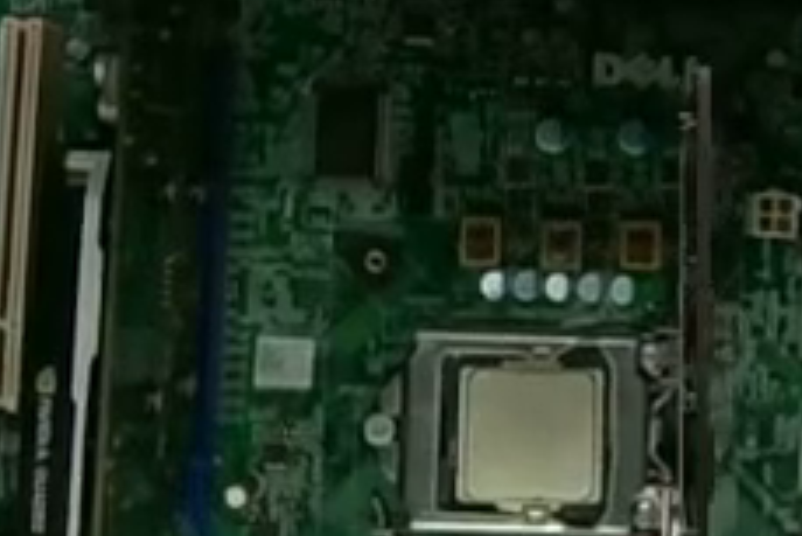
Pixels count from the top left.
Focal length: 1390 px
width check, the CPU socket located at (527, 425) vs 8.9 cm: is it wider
No
